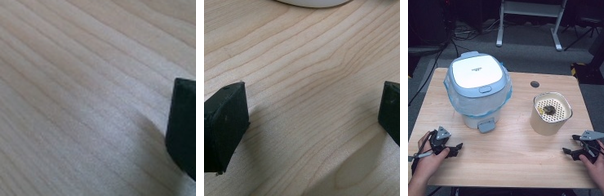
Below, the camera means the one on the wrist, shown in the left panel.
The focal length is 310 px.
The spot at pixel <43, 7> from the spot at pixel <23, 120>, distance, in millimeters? 50 millimeters
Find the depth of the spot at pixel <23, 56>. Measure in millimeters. 114 millimeters
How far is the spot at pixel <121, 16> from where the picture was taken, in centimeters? 13.2 centimeters
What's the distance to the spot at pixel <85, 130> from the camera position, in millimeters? 108 millimeters
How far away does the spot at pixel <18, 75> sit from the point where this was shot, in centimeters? 11.1 centimeters
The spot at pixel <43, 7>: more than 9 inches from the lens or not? no
